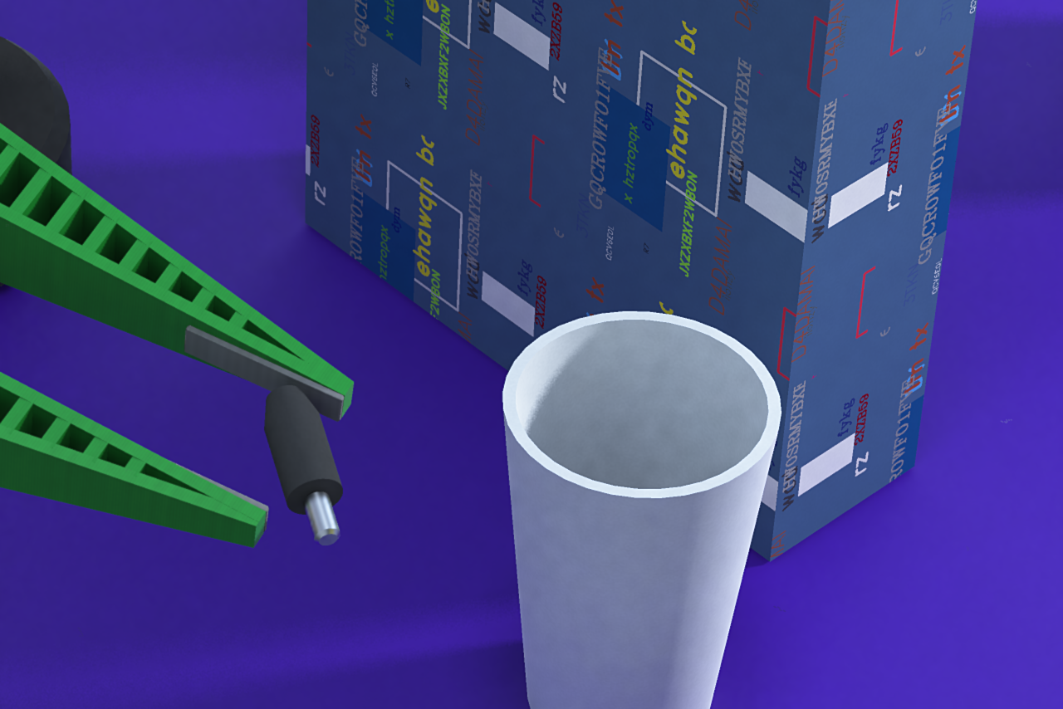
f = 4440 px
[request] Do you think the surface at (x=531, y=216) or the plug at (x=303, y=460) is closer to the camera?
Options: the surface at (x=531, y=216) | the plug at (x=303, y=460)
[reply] the plug at (x=303, y=460)
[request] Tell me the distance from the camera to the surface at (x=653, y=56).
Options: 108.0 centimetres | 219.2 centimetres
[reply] 108.0 centimetres
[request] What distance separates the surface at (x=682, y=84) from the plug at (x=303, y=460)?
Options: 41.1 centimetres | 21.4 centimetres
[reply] 21.4 centimetres
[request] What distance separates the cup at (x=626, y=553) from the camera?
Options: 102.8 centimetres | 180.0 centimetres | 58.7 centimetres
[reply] 102.8 centimetres
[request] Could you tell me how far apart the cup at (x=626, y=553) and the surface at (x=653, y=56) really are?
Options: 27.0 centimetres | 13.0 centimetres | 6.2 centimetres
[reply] 13.0 centimetres
